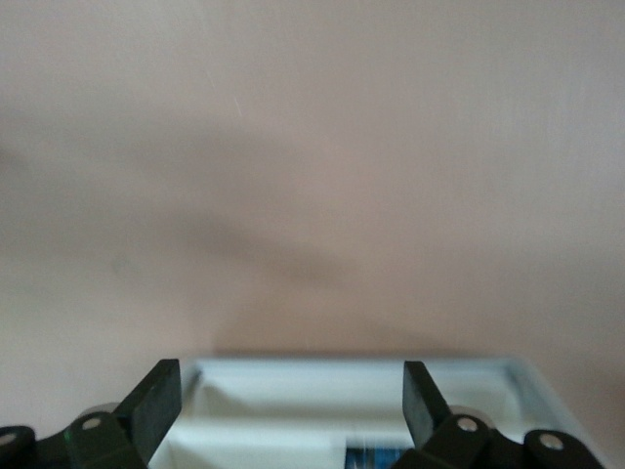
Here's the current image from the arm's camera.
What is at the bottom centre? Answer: A white open container
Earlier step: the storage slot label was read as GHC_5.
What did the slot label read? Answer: The slot label read GHC_5.
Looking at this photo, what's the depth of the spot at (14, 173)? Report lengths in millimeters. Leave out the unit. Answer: 320
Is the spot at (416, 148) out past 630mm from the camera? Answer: Nope
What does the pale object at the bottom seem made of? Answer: Plastic
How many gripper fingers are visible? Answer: Two
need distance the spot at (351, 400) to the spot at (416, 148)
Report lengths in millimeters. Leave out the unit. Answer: 204
